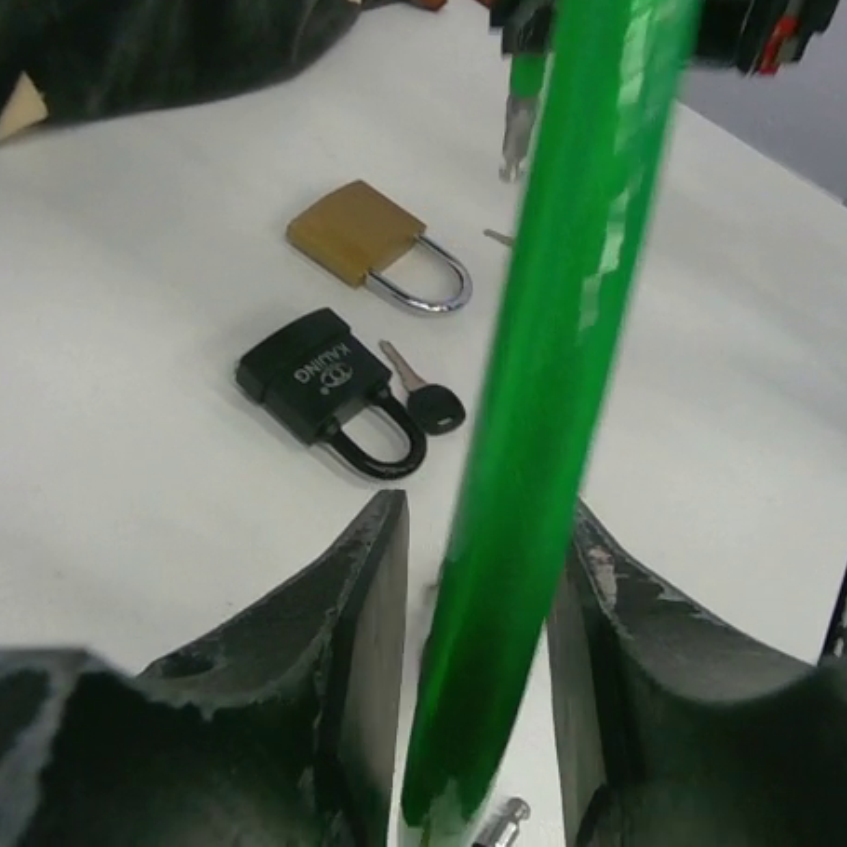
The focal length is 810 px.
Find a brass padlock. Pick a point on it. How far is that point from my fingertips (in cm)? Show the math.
Where the fingertips would meet: pixel (476, 504), depth ≈ 14.9 cm
Brass padlock: pixel (350, 231), depth ≈ 44.5 cm
Ahead = object depth − fingertip depth = 44.5 − 14.9 = 29.6 cm
Right of the fingertips ≈ -7.4 cm
Down from the fingertips ≈ -11.3 cm
Distance = √(ahead² + right² + down²) = √(29.6² + (-7.4)² + (-11.3)²) = 32.5 cm
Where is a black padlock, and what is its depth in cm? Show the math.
Pixel: (313, 373)
Opposite edges: (301, 440), (380, 361)
Size in pixels = √((380 − 301)² + (440 − 361)²) = 112 px
Physical size ≈ 5.3 cm
Distance = focal length × physical size ÷ size in pixels = 810 × 5.3 ÷ 112 = 38.3 cm
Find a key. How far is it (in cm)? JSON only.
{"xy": [432, 404], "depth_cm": 39.9}
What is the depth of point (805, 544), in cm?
43.0
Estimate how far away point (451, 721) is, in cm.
9.2
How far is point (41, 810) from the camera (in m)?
0.033
